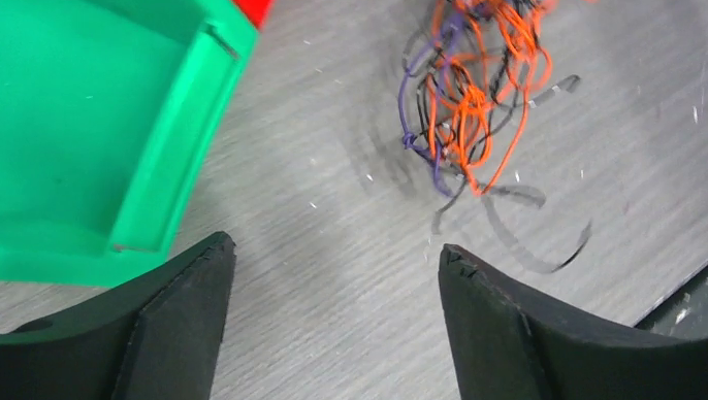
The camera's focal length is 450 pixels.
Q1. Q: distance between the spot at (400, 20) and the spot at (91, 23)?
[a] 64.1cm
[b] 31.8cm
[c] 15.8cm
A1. c

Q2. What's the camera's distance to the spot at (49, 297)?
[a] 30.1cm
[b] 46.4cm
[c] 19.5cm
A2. c

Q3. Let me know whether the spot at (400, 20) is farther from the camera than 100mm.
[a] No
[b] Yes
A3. b

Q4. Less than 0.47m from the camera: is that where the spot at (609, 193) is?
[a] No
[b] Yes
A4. b

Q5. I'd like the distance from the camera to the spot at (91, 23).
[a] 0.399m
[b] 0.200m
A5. b

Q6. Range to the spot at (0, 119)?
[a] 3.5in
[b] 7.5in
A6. b

